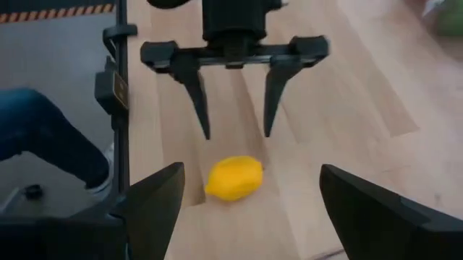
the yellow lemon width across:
6.2 cm
